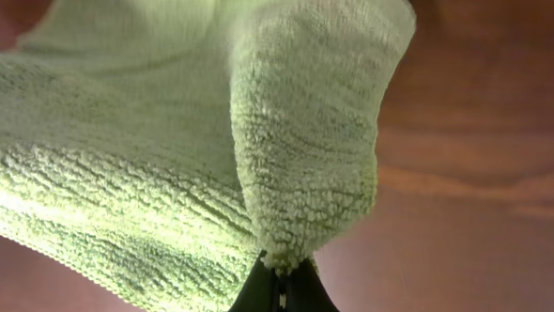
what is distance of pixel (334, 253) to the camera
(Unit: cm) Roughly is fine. It's about 24 centimeters away.
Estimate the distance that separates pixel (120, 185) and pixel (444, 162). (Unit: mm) Straight line: 205 millimeters.
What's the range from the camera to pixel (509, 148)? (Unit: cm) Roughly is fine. Roughly 20 centimeters.
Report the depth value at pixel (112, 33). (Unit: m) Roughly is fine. About 0.25 meters.
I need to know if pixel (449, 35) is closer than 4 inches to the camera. No
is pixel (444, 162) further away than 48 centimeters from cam No
